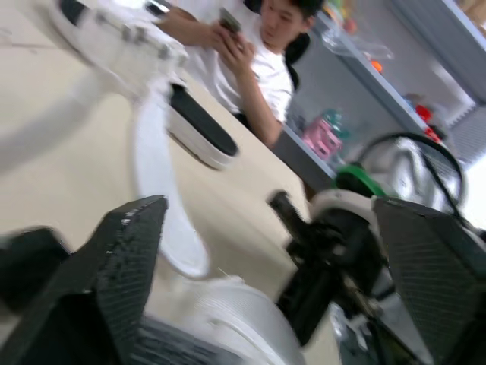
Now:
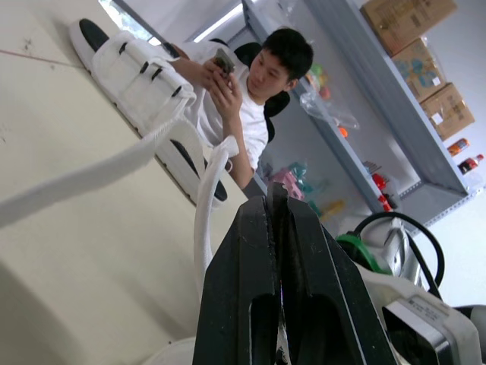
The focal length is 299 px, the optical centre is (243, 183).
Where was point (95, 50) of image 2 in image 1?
[78, 27]
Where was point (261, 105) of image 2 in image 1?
[279, 54]
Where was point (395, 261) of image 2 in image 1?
[403, 185]
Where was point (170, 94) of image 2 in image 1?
[156, 55]
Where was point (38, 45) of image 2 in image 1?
[17, 32]
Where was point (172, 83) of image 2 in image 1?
[155, 43]
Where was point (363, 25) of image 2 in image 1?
out of view
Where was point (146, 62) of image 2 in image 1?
[125, 27]
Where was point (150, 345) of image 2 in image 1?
hidden
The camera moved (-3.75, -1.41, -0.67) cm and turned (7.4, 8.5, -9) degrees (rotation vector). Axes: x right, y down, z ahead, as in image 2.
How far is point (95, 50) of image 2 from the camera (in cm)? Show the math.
Same point in image 1: (78, 27)
Lens distortion: small
Without the rotation = (78, 27) rotated by (-7.4, -8.5, 9) degrees = (54, 34)
Shift in x = 54 - 95 = -41 px
Pixels from centre = 54 - 243 = -189 px
Depth = (focal length * move right - pixels from centre * move ahead) / shift = (299 * (-3.75) - (-189) * (-0.67)) / (-41) = (-1121.25 - 126.63) / (-41) = -1247.88 / (-41) = 30.4 cm
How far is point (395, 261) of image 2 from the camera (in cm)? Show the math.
Same point in image 1: (403, 185)
Lens distortion: small
Without the rotation = (403, 185) rotated by (-7.4, -8.5, 9) degrees = (347, 243)
Shift in x = 347 - 395 = -48 px
Pixels from centre = 347 - 243 = 104 px
Depth = (focal length * move right - pixels from centre * move ahead) / shift = (299 * (-3.75) - 104 * (-0.67)) / (-48) = (-1121.25 - (-69.68)) / (-48) = -1051.57 / (-48) = 21.9 cm
